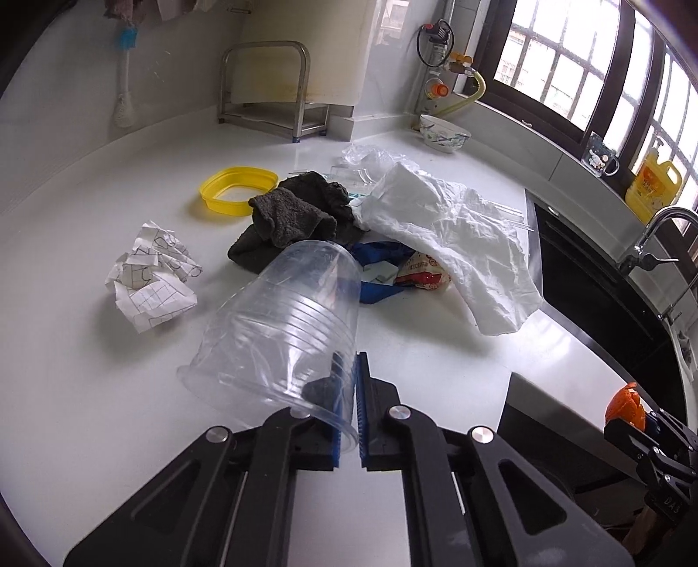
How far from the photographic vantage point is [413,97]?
516 mm

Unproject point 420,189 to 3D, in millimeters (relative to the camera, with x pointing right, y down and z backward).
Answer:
(53, -77, -185)

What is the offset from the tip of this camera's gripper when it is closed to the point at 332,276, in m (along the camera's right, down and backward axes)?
(-0.008, -0.042, 0.003)

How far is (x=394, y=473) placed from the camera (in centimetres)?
11.3

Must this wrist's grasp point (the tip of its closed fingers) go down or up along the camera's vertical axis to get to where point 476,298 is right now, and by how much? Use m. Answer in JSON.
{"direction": "up", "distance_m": 0.031}

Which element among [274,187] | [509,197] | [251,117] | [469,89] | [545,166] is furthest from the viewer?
[469,89]

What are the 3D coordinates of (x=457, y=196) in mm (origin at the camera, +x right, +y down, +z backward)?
(87, -78, -194)

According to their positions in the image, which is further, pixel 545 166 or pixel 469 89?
pixel 469 89

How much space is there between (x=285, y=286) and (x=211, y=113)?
1.653 feet

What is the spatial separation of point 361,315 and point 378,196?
96mm

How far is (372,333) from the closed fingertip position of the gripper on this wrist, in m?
0.04

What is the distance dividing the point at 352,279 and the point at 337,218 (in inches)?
2.73

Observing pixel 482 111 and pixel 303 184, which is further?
pixel 482 111

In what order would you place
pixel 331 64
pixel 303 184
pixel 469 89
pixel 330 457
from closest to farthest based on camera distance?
pixel 330 457 → pixel 303 184 → pixel 331 64 → pixel 469 89

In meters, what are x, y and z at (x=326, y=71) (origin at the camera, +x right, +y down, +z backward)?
(-0.031, -0.302, -0.272)

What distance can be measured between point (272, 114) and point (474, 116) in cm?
48.3

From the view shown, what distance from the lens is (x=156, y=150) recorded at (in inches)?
11.95

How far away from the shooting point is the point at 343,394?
9.3cm

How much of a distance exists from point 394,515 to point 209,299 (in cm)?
16.8

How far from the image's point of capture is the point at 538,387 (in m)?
0.16

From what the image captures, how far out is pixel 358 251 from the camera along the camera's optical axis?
200 millimetres

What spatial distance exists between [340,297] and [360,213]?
0.09 meters

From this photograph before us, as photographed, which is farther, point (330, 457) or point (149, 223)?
point (149, 223)

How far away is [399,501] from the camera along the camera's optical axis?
103 mm

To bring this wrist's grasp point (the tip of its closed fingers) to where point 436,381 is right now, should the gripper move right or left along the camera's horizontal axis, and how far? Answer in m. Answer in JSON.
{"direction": "right", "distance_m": 0.054}

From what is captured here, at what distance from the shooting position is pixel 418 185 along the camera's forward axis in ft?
0.60

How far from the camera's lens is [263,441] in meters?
0.07
